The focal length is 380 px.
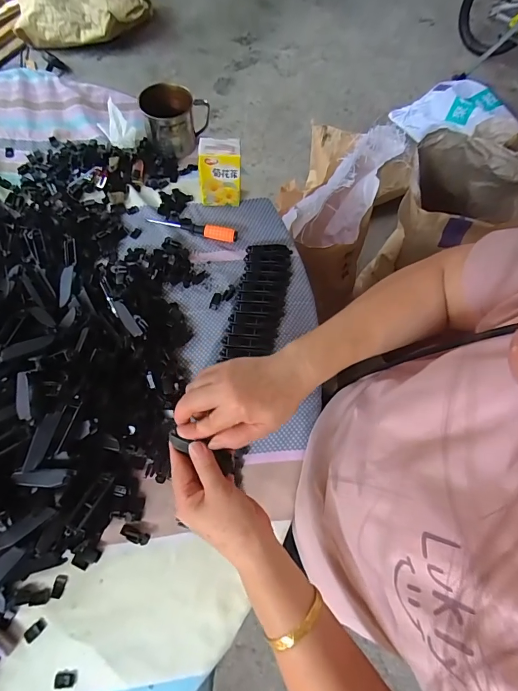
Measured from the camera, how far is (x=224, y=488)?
1.110ft

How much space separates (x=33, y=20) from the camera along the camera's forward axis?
1.913 meters

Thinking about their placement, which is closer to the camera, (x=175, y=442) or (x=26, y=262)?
(x=175, y=442)

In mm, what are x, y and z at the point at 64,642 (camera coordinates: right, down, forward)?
(-219, 331, 435)

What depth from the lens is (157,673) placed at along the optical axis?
0.434 m

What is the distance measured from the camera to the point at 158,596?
459 mm

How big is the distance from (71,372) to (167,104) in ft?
1.726

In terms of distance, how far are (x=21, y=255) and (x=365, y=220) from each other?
0.688 meters

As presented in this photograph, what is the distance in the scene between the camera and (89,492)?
451 millimetres

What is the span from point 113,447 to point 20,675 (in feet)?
0.823

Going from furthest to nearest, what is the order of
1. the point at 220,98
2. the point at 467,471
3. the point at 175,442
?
the point at 220,98 → the point at 175,442 → the point at 467,471

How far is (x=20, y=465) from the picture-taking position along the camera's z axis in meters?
0.424

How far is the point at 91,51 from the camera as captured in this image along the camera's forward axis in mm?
2029

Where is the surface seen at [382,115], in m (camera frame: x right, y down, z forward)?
(0.688, -1.300, 2.081)

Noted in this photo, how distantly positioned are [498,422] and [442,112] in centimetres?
233.1

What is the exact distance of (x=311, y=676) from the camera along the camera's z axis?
0.994 feet

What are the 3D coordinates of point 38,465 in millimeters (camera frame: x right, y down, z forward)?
(-246, 132, 416)

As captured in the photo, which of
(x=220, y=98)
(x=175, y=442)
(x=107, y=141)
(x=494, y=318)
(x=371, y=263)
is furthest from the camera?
(x=220, y=98)

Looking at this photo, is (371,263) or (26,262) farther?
(371,263)

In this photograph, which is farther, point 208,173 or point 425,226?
point 425,226

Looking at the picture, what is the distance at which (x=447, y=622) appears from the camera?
0.698 ft

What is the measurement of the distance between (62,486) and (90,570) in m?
0.114

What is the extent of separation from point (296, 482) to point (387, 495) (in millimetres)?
253
